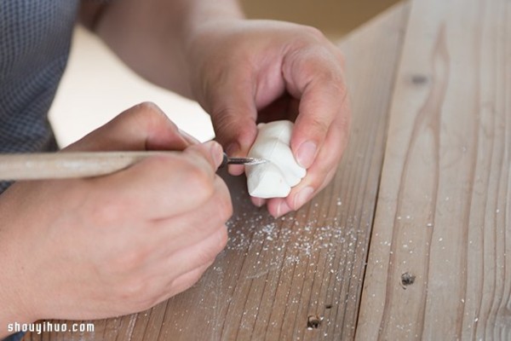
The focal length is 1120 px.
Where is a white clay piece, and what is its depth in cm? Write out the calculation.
Position in the image: (276, 163)
Opposite edges: (271, 197), (276, 121)
Span in the image = √((276 − 271)² + (197 − 121)²) = 76 px
Physical span ≈ 4.3 cm
Depth = focal length × physical span / span in the image = 1120 × 4.3 / 76 = 63.4 cm
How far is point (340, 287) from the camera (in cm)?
59.5
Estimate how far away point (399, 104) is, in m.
0.741
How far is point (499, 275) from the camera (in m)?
0.598
